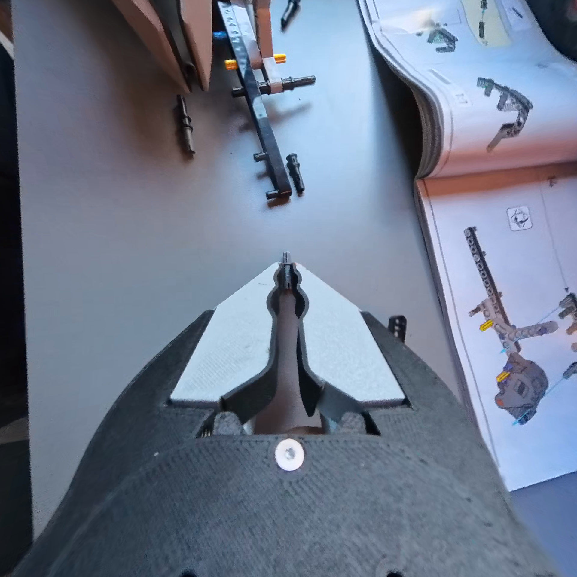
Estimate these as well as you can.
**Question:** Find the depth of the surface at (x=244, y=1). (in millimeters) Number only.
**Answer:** 154

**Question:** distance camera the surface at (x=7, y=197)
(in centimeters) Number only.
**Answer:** 17.9

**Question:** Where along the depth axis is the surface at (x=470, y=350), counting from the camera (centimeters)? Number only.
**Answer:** 15.4

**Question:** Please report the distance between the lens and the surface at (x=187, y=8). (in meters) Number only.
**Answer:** 0.114

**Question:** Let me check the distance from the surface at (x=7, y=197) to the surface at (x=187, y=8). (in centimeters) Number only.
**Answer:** 18.4

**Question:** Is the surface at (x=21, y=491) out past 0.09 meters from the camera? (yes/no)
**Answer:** Yes.

